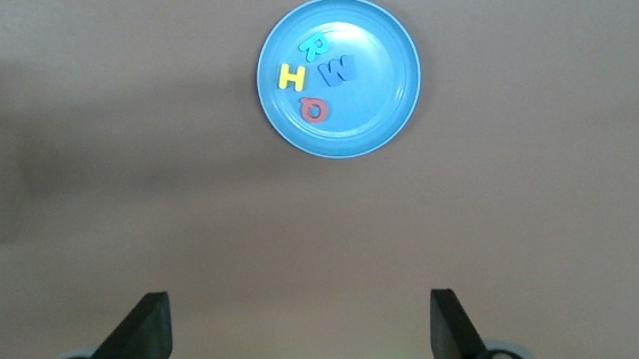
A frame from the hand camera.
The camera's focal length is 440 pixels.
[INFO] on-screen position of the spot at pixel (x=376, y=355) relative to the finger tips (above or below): below
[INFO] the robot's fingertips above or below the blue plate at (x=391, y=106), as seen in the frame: below
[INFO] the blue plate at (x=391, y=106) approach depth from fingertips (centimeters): 39.8
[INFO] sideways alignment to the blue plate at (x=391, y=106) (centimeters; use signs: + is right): 9.1
